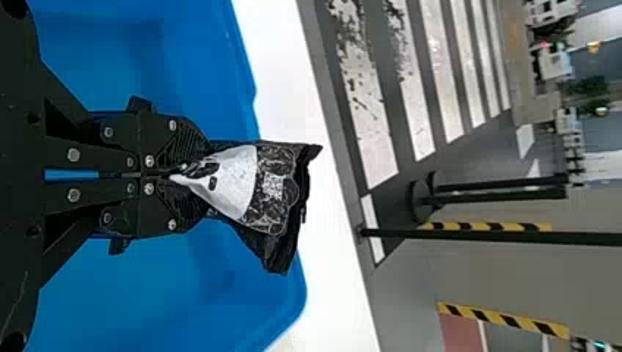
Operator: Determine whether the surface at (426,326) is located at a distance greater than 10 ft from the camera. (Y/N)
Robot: N
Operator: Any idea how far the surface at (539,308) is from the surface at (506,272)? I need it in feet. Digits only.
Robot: 0.9
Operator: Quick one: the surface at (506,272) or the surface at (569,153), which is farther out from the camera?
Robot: surface at (569,153)
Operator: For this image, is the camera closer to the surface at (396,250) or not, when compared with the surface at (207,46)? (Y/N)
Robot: N
